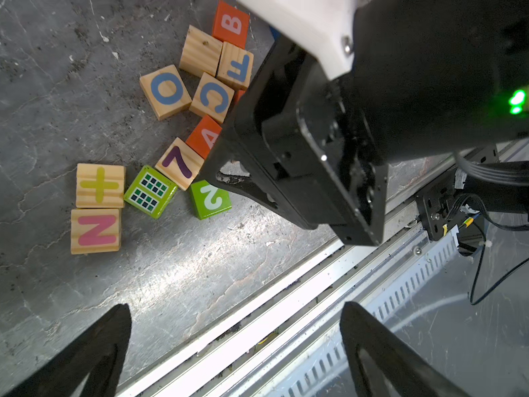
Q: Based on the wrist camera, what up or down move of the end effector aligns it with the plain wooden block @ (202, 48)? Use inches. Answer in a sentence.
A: On the wrist cam picture, the plain wooden block @ (202, 48) is away from where the fingers aim, vertically, by 4.1 inches up.
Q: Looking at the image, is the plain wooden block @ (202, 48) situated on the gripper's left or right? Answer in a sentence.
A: Relative to the end effector, the plain wooden block @ (202, 48) falls on the left.
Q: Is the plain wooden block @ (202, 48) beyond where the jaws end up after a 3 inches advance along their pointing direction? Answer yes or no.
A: yes
